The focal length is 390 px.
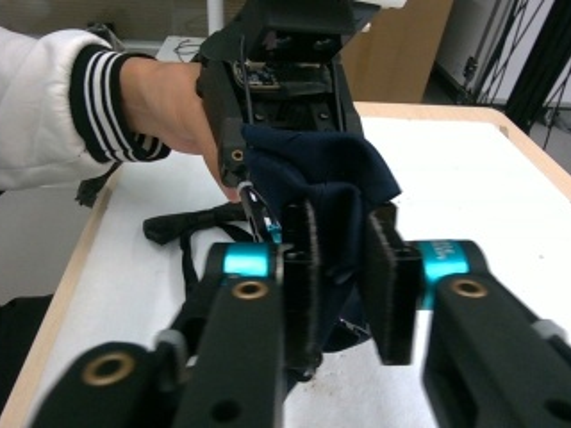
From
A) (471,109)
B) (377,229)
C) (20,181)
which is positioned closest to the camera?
(377,229)

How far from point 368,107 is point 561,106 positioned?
2109 millimetres

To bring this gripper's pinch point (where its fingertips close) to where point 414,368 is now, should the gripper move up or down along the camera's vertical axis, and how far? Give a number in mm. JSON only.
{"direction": "down", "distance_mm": 102}

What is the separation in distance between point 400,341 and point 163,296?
0.248m

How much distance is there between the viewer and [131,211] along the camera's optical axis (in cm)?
37.3

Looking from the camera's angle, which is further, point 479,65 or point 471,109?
point 479,65

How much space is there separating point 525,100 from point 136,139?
131.8 centimetres

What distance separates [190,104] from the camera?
21.4cm

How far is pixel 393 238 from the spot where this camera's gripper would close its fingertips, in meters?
0.027

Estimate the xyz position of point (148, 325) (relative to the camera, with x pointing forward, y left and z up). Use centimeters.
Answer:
(28.0, 9.8, -8.0)

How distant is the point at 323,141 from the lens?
113mm

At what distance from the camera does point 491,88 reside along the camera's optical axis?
1.165 meters

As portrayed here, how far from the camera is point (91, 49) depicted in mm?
268

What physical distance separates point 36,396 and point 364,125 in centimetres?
46.5

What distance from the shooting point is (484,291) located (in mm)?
69

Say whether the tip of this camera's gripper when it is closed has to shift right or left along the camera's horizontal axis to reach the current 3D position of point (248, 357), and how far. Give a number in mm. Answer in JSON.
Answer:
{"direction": "left", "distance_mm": 17}

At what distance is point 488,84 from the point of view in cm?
124.2

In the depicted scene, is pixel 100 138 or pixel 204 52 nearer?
pixel 204 52

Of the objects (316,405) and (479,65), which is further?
(479,65)

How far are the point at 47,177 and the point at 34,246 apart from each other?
1134 mm

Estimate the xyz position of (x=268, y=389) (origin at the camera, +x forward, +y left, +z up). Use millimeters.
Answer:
(48, 2, -22)

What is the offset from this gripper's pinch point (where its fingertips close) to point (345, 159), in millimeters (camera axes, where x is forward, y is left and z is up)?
(1, -6, 22)

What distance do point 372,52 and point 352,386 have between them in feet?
5.976

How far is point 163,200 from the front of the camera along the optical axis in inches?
15.27

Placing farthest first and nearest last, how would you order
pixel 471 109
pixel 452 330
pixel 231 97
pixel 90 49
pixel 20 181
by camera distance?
pixel 471 109 > pixel 20 181 > pixel 90 49 > pixel 231 97 > pixel 452 330

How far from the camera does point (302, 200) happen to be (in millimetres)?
116

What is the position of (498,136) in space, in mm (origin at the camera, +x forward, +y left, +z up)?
(546, -306, 112)
